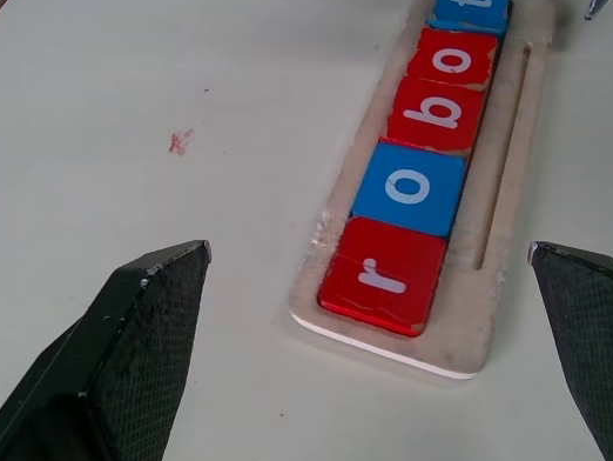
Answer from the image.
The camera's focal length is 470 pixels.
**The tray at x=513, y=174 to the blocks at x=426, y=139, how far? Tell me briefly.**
Roughly 3.1 centimetres.

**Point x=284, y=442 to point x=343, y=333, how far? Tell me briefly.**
Roughly 3.3 centimetres.

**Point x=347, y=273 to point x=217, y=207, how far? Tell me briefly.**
Roughly 5.2 centimetres.

